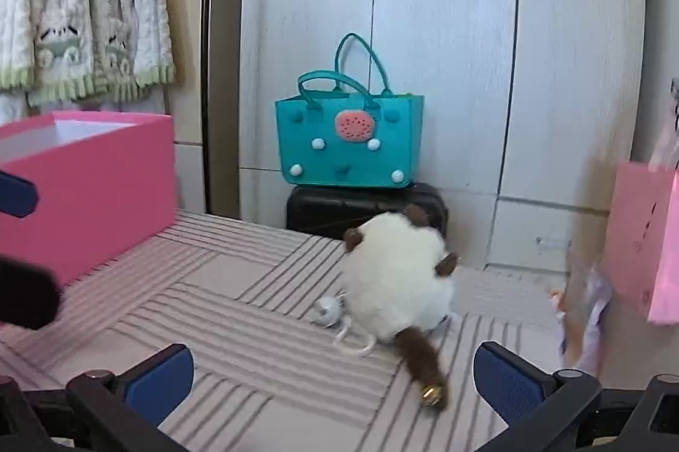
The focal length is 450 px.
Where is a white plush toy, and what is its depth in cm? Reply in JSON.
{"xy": [398, 267], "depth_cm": 25.6}
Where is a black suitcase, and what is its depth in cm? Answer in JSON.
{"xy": [316, 210], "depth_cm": 94.8}
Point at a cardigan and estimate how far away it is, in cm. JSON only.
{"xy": [81, 24], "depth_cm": 88.5}
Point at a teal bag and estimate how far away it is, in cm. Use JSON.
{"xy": [337, 139], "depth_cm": 92.6}
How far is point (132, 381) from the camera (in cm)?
10.6
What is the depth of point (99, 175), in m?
0.319
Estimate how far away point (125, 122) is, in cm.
41.3
